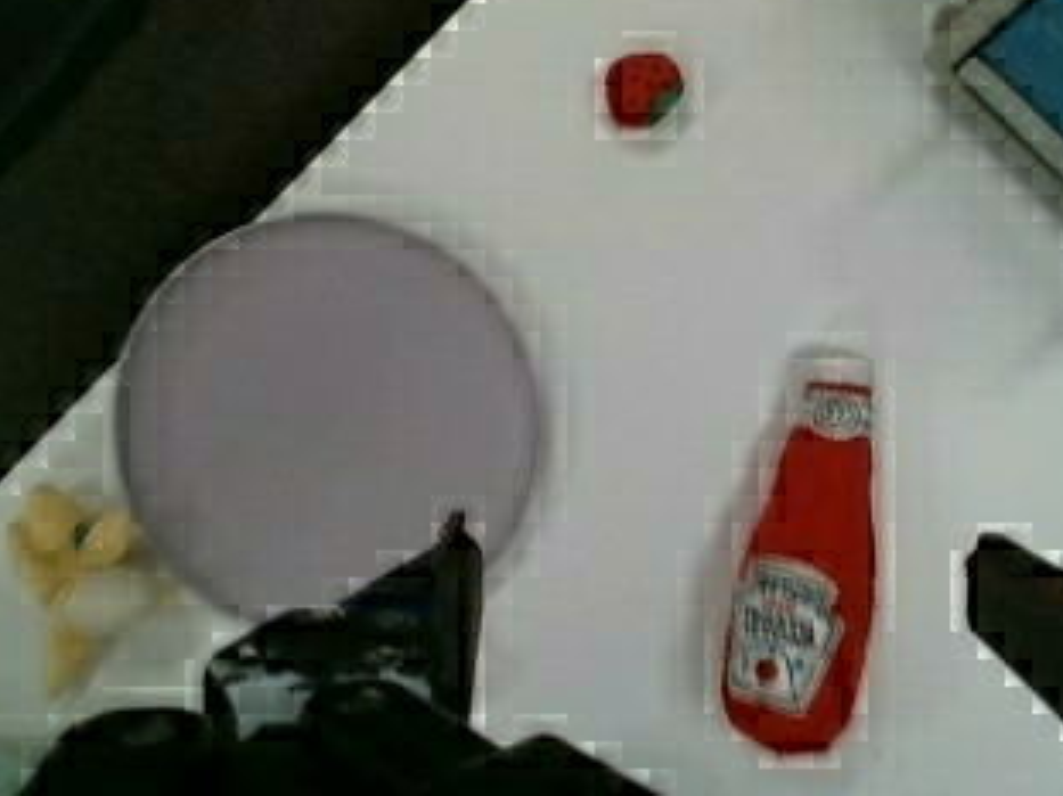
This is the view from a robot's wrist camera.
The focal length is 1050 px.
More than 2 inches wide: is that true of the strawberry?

no

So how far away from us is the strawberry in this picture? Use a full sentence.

The depth of the strawberry is 20.8 inches.

